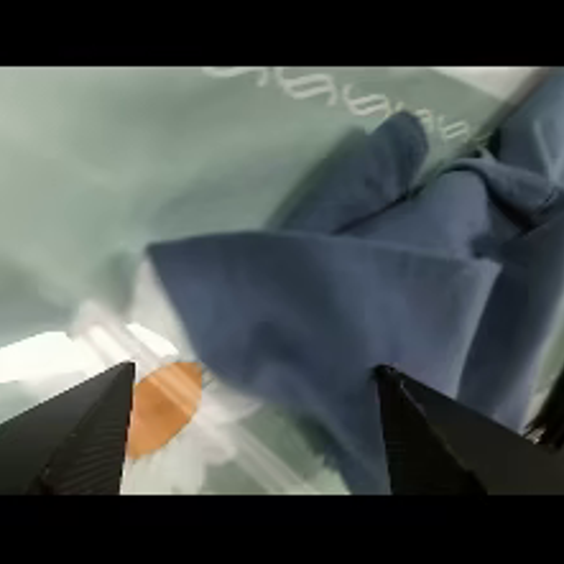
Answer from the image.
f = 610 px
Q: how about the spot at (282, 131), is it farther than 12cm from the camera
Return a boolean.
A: true
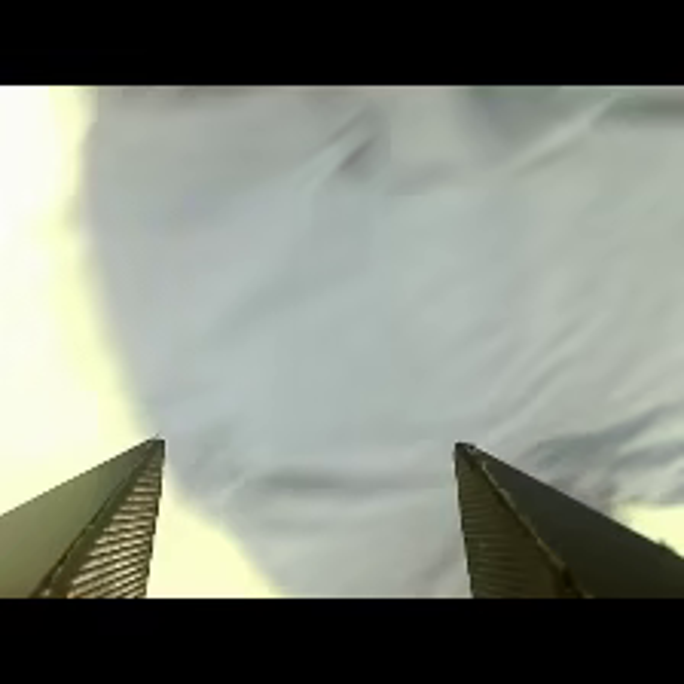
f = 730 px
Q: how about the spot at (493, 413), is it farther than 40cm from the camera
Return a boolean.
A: false
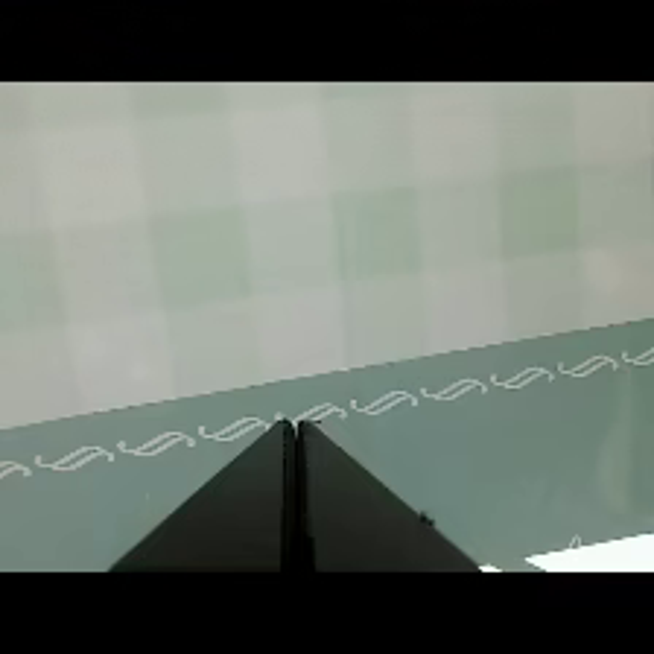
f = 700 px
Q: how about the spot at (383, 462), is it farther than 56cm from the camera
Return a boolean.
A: false
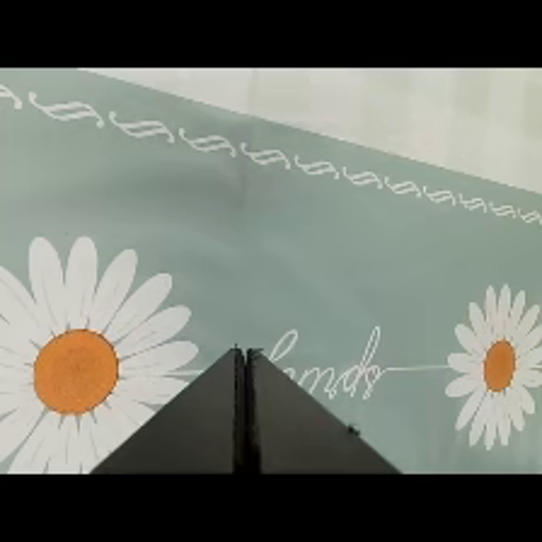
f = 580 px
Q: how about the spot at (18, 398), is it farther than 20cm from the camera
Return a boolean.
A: true
